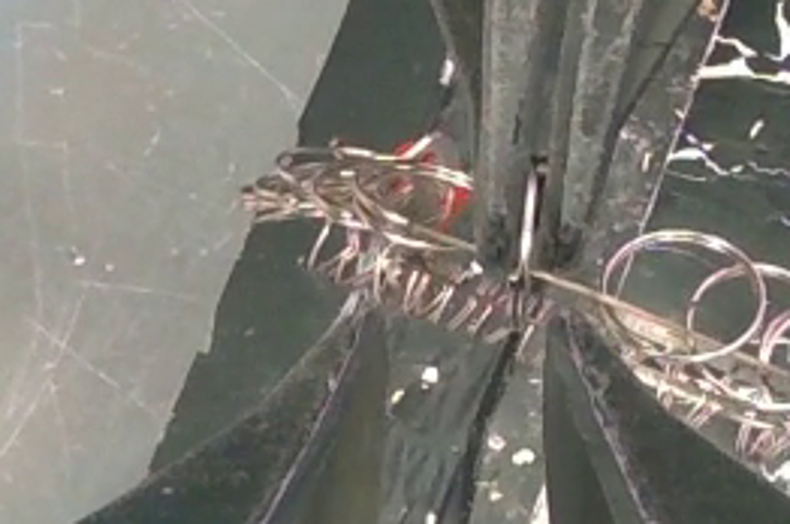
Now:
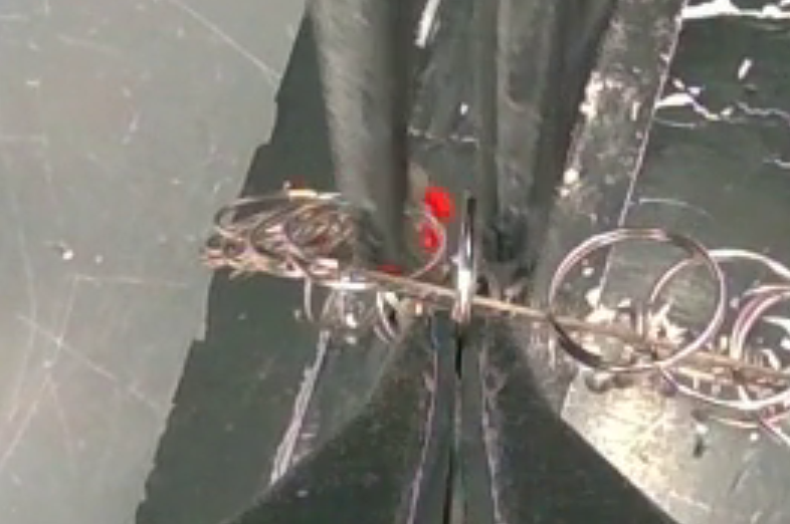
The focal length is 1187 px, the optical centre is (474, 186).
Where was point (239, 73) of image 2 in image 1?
[264, 97]
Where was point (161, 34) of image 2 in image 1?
[189, 54]
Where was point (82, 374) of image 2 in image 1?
[84, 379]
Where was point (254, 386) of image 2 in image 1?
[256, 402]
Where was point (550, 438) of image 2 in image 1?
on the gripper
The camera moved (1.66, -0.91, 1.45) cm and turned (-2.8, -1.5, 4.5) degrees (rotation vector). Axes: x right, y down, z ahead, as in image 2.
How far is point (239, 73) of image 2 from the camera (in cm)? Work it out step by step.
Same point in image 1: (264, 97)
Lens distortion: small
Corrected for the turn = (264, 97) rotated by (2.8, 1.5, -4.5) degrees = (286, 55)
Parallax in x = 286 - 239 = 47 px
Pixels from centre = 286 - 474 = -188 px
Depth = (focal length * move right - pixels from centre * move ahead) / parallax = (1187 * 1.66 - (-188) * 1.45) / 47 = (1970.42 - (-272.6)) / 47 = 2243.02 / 47 = 47.7 cm
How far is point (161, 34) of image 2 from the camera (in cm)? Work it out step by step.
Same point in image 1: (189, 54)
Lens distortion: small
Corrected for the turn = (189, 54) rotated by (2.8, 1.5, -4.5) degrees = (208, 18)
Parallax in x = 208 - 161 = 47 px
Pixels from centre = 208 - 474 = -266 px
Depth = (focal length * move right - pixels from centre * move ahead) / parallax = (1187 * 1.66 - (-266) * 1.45) / 47 = (1970.42 - (-385.7)) / 47 = 2356.12 / 47 = 50.1 cm
